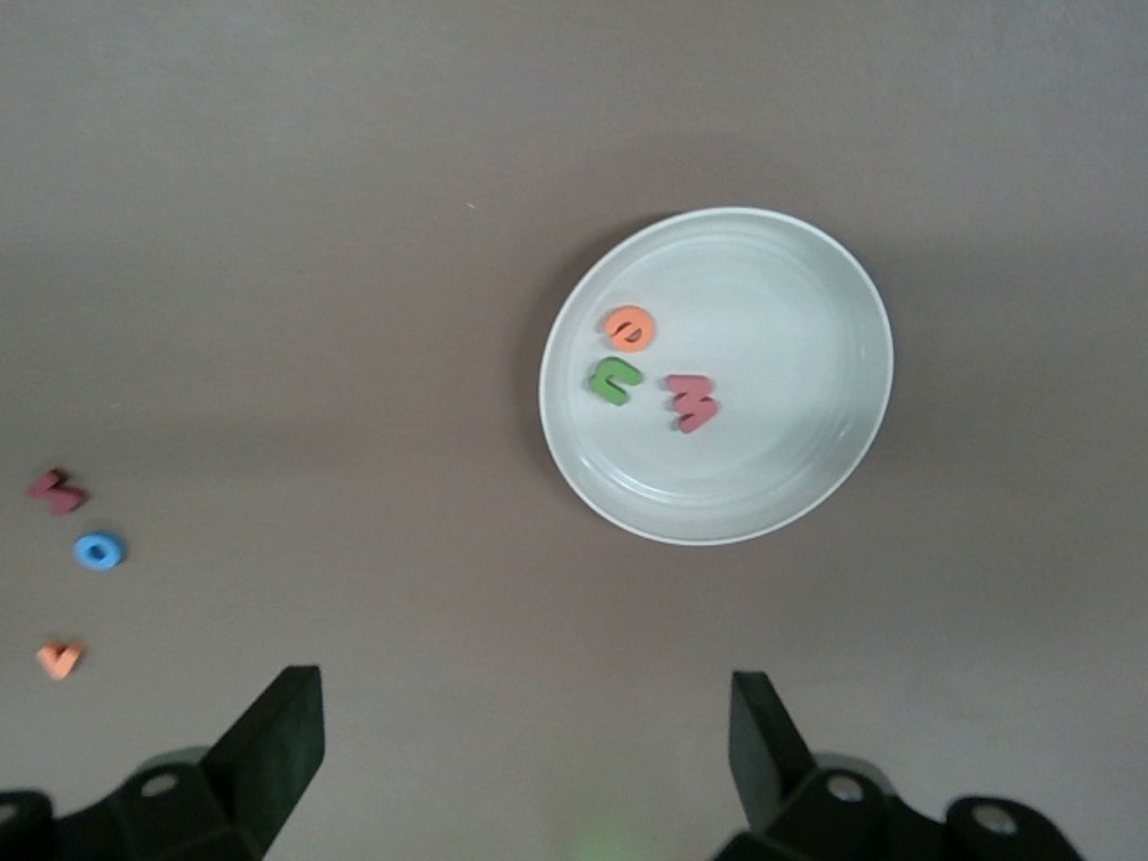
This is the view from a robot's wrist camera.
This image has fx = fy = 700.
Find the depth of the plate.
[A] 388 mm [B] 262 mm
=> A
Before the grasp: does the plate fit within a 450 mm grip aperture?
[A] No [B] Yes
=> B
